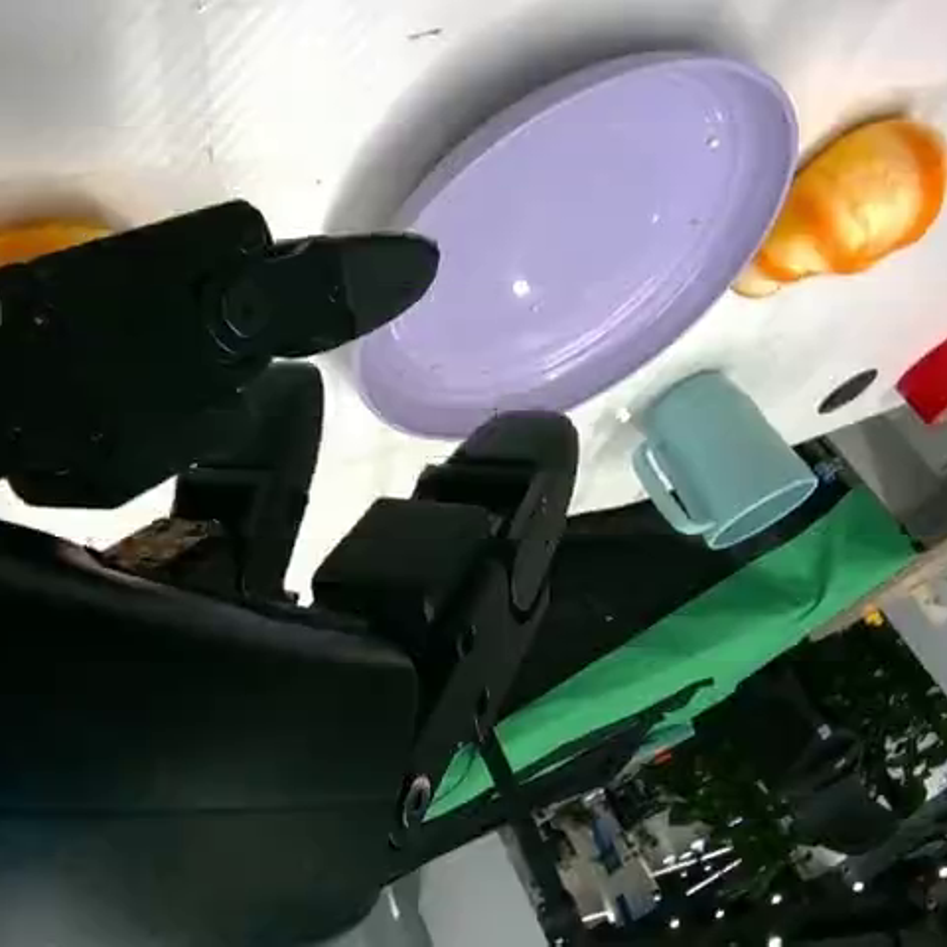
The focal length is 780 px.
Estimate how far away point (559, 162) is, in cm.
27.5
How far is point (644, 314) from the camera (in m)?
0.377
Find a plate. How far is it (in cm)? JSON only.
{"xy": [592, 219], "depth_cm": 31.4}
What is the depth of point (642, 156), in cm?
29.4
